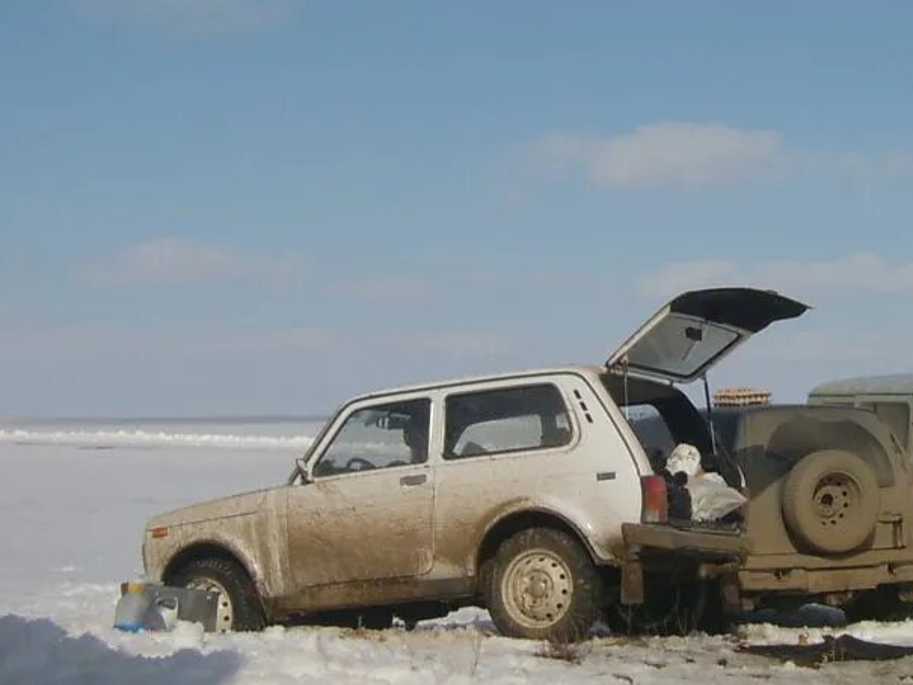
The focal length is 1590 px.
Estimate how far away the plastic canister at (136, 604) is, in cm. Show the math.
Opposite edges: (133, 581), (133, 633)
Real size ≈ 35.6 cm
Size in pixels = 633 − 581 = 52 px
Distance = focal length × real size / size in pixels = 1590 × 35.6 / 52 = 1088.5 cm
